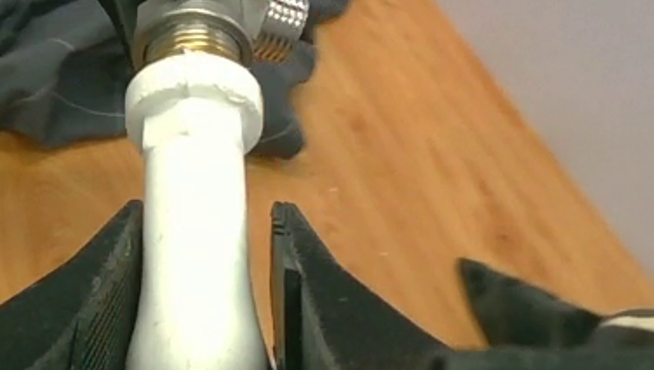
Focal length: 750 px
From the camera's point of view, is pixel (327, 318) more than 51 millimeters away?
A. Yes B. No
A
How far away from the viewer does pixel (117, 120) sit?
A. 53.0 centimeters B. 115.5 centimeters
A
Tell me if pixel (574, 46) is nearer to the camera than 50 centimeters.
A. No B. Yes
A
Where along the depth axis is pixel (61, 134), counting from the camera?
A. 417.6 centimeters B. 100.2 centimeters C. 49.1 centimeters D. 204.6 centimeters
C
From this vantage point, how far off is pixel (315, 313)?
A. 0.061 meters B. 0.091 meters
B
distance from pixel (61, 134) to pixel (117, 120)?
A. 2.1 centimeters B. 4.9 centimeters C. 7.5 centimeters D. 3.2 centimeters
B
